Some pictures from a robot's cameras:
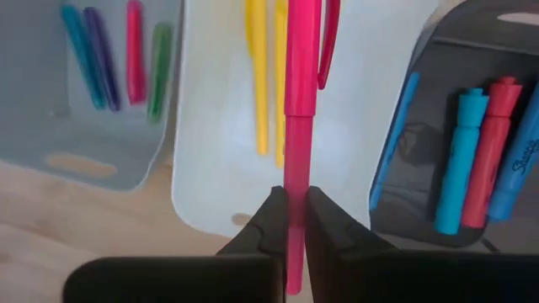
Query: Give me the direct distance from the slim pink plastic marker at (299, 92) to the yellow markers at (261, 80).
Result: roughly 15.0 centimeters
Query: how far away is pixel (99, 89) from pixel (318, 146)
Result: I'd say 21.6 centimeters.
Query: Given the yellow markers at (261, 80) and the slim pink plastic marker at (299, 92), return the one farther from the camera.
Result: The more distant is the yellow markers.
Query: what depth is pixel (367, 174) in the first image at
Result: Roughly 24.9 centimeters from the viewpoint.
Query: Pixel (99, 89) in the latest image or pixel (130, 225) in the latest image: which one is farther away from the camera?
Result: Farther: pixel (130, 225) in the latest image
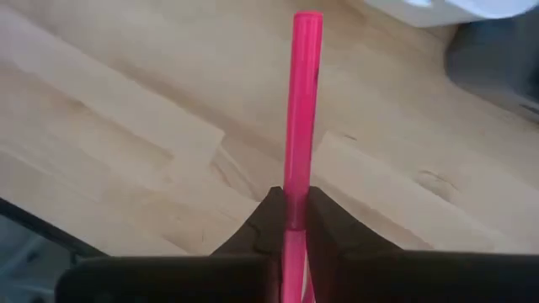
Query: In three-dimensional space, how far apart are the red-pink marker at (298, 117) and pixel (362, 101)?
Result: My estimate is 15.9 centimeters.
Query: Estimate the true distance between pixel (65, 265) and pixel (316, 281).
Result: Somewhere around 34.1 centimeters.
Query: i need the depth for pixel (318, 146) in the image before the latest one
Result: That's 24.8 centimeters.
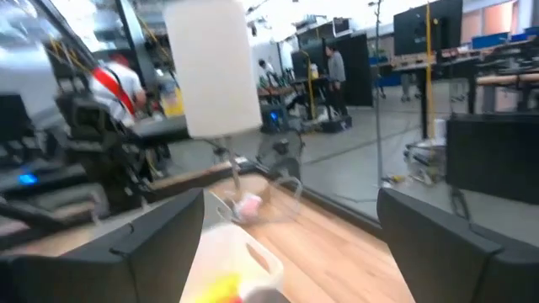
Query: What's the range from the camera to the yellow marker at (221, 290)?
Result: The yellow marker at (221, 290) sits about 35.1 centimeters away.
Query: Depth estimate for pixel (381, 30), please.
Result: 462.6 centimeters.
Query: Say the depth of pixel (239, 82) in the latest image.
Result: The camera is 53.2 centimeters from pixel (239, 82) in the latest image.
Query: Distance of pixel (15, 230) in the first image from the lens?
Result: Around 33.4 centimeters.
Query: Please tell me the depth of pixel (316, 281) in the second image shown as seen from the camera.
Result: About 8.2 centimeters.
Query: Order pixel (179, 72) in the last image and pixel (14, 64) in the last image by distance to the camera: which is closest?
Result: I'd say pixel (179, 72) in the last image.
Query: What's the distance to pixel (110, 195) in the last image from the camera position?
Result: That's 65.0 centimeters.
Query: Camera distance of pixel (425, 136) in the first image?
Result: I'd say 23.3 centimeters.
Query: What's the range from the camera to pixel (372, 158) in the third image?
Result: 317.4 centimeters from the camera.
